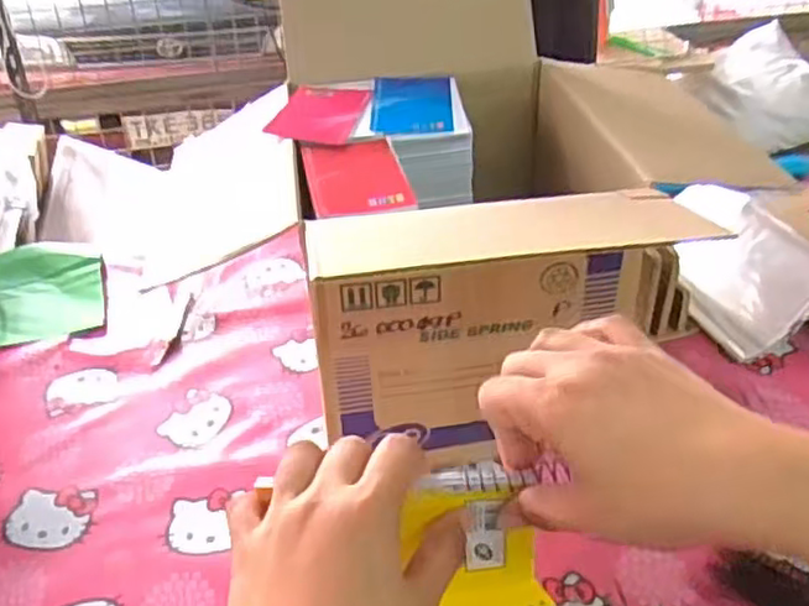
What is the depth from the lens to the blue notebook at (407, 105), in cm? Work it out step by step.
Edges: (371, 108), (452, 107)
True span across the view ~ 8.2 cm
Span in pixels = sqrt((452 - 371)**2 + (108 - 107)**2) = 81 px
Focal length ~ 800 px
Depth = focal length * true span / span in pixels = 800 * 8.2 / 81 = 81.0 cm
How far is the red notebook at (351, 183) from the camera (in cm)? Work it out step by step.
Edges: (306, 184), (405, 174)
True span across the view ~ 8.6 cm
Span in pixels = sqrt((405 - 306)**2 + (184 - 174)**2) = 100 px
Depth = focal length * true span / span in pixels = 800 * 8.6 / 100 = 68.8 cm
